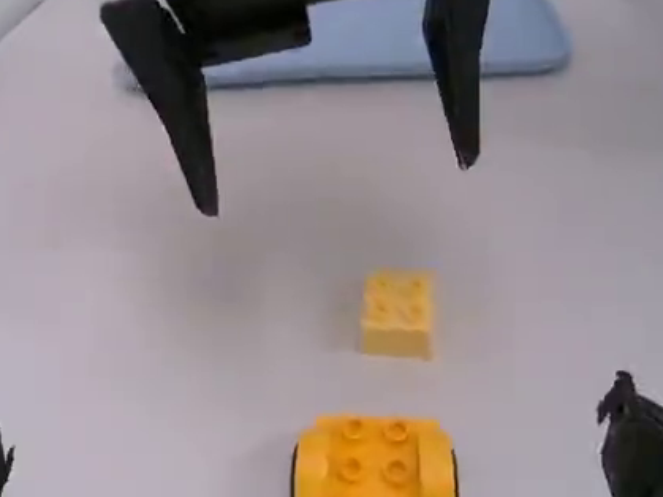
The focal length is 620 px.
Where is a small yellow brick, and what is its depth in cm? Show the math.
Position in the image: (397, 315)
Opposite edges: (395, 357), (399, 271)
Size in the image = √((399 − 395)² + (357 − 271)²) = 86 px
True size ≈ 4.1 cm
Depth = focal length × true size / size in the image = 620 × 4.1 / 86 = 29.6 cm
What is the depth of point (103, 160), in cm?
45.1
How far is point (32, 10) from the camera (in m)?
0.743
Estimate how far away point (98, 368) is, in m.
0.302
